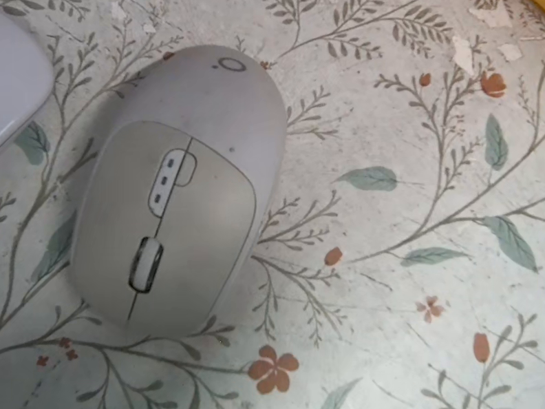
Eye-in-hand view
The width across the white mouse located at (x=182, y=184) works out to six centimetres.
